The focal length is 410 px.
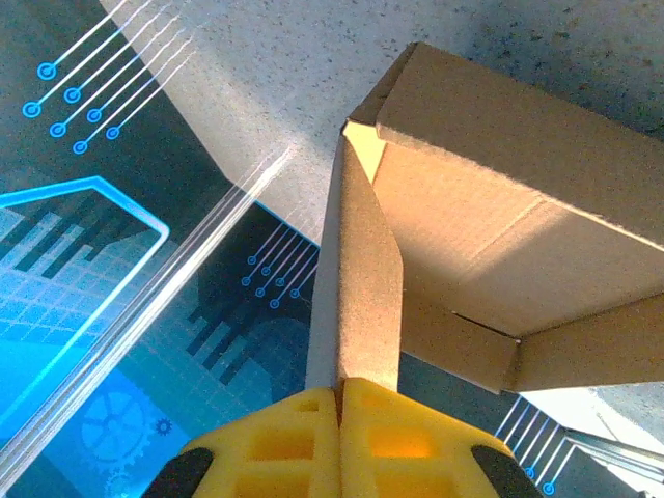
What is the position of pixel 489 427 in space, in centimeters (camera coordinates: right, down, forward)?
(26.7, 30.0, 69.2)

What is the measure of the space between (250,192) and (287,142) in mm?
363

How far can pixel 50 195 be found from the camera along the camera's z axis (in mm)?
489

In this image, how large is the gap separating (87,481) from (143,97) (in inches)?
26.15

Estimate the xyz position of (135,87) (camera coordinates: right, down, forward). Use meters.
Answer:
(-0.241, -0.202, 0.490)

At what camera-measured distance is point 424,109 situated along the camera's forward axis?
0.11 meters

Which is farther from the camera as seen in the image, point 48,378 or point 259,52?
point 48,378

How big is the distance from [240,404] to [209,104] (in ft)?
1.72

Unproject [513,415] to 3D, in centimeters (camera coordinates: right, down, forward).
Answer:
(31.0, 28.0, 69.5)

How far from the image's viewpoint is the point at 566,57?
13.0 cm

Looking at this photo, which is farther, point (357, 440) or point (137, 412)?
point (137, 412)

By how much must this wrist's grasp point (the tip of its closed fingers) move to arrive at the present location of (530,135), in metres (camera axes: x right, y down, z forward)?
(0.053, -0.067, 0.018)

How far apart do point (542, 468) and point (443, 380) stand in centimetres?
20.9

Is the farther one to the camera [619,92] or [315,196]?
[315,196]

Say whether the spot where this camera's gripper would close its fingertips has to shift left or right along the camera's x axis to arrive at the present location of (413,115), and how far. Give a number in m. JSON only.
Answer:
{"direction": "right", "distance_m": 0.020}

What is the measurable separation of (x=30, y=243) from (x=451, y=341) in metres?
0.52

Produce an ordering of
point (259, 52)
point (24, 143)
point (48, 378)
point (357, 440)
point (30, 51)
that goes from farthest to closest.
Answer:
point (48, 378), point (24, 143), point (30, 51), point (259, 52), point (357, 440)

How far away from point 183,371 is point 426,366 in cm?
44.8

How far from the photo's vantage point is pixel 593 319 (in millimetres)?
232

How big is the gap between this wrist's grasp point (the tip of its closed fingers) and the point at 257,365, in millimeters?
689

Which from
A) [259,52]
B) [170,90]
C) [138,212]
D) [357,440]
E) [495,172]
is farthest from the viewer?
[138,212]

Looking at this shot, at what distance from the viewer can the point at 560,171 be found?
10.7 cm

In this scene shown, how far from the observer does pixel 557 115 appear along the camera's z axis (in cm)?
11.5

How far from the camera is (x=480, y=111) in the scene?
11.2cm

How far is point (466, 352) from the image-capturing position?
0.32m

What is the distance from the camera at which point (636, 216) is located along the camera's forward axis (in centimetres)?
10.4

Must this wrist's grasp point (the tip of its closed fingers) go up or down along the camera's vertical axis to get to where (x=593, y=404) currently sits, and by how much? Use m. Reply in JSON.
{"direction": "down", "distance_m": 0.123}
